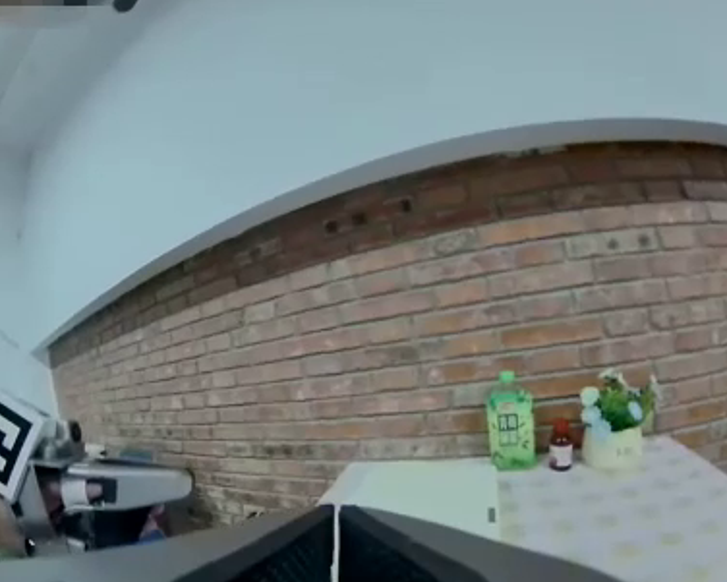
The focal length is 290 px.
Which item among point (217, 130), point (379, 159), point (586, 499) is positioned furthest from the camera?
point (217, 130)

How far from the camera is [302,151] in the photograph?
0.66 m

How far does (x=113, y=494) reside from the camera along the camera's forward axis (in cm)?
12.2

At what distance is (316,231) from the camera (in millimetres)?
789

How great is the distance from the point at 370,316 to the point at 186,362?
27.10 inches

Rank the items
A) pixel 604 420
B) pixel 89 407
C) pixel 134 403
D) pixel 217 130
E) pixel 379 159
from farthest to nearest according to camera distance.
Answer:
pixel 89 407 → pixel 134 403 → pixel 217 130 → pixel 379 159 → pixel 604 420

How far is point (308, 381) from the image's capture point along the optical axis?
0.74 metres

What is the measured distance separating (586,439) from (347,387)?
1.838 ft

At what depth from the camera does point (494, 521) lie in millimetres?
293

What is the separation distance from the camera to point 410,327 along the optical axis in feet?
2.24

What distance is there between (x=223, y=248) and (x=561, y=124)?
36.64 inches

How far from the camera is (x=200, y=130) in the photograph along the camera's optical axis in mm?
786

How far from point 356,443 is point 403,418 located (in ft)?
0.48

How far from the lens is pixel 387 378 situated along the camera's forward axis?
682mm

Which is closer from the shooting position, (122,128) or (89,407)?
(122,128)

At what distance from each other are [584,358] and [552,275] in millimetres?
196

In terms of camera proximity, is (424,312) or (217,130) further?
(217,130)

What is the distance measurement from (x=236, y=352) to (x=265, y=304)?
184 mm

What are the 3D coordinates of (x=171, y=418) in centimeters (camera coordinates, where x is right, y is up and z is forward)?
(-74.4, -46.2, 90.6)

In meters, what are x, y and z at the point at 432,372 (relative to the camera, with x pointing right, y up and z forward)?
(0.162, -0.184, 0.653)

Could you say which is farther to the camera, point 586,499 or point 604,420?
point 604,420

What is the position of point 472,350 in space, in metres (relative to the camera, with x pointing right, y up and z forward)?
(0.248, -0.128, 0.633)

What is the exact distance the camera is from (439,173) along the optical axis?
27.86 inches
